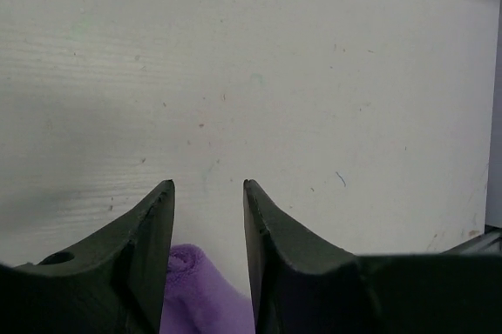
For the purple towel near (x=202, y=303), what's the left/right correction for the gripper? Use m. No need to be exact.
Left 0.01 metres.
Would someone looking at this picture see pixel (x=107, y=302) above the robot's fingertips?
No.
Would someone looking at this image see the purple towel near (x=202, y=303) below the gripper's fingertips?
Yes.
